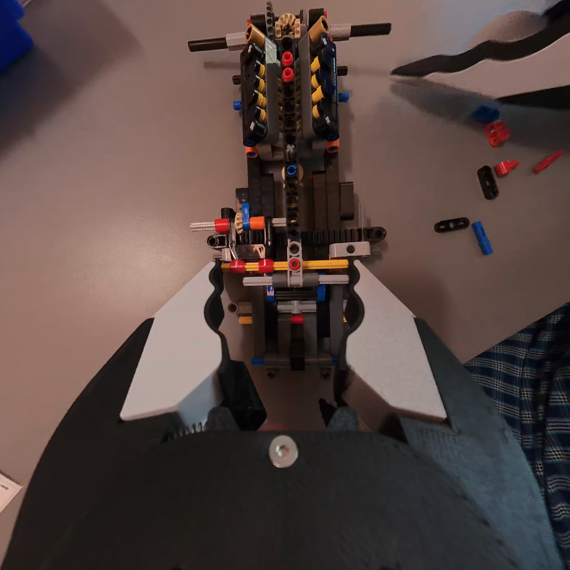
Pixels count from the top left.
Input: I want the one farther from the camera, the grey table at (108, 215) or the long lego chassis at (290, 148).
Output: the grey table
Input: How far off is the blue pin at (481, 237) from the grey table at (108, 215)?
Output: 0.250 m
Input: So how far away from us is the plaid sleeve at (524, 385) in this picture?
Output: 0.231 m
Input: How far away does the blue pin at (481, 237) sit from the point where this was shot?
Output: 0.166 m
Input: Guess how far the spot at (505, 343) is from the lens.
Output: 0.252 m
